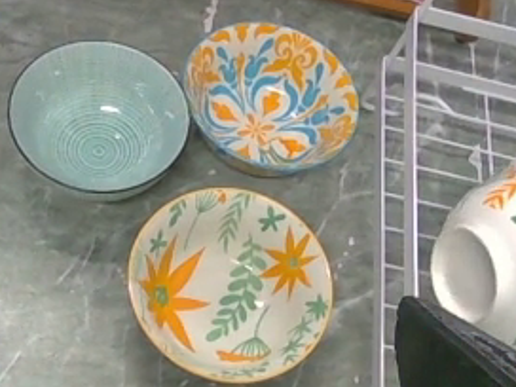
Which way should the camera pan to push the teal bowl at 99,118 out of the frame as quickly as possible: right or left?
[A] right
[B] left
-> A
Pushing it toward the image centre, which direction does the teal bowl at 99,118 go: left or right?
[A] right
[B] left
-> A
